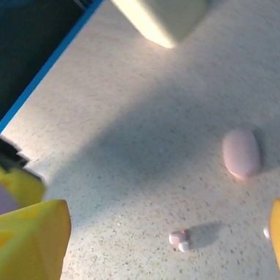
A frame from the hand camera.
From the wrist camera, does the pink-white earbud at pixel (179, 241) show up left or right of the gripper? Right.
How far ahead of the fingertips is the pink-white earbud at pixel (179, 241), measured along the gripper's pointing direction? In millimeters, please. 160 mm.
